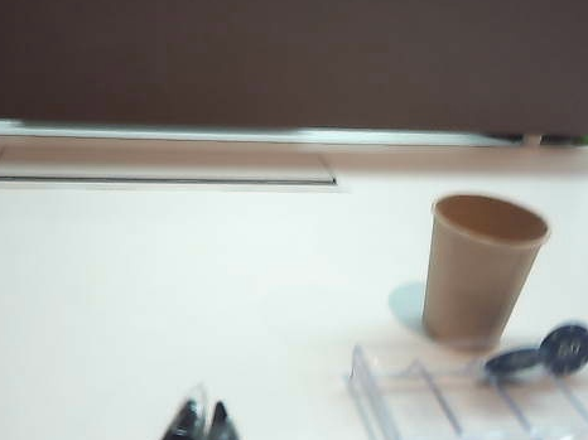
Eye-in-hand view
> Quick one: depth of the cup at (483, 271)? Roughly is fine.
roughly 36 centimetres
> Measure the cup at (483, 271) for me, longest side. Roughly is fine.
roughly 11 centimetres
